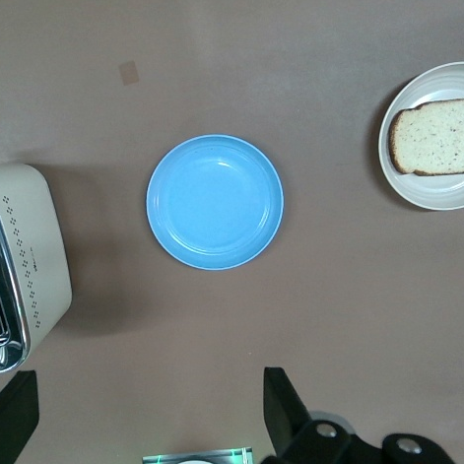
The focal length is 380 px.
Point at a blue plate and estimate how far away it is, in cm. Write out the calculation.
Pixel: (215, 203)
Endpoints: (146, 202), (284, 202)
Span in pixels = 284 - 146 = 138 px
True span ≈ 20.2 cm
Depth = focal length · true span / span in pixels = 380 · 20.2 / 138 = 55.6 cm
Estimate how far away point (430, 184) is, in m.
0.549
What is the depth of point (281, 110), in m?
0.549
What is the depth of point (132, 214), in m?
0.591
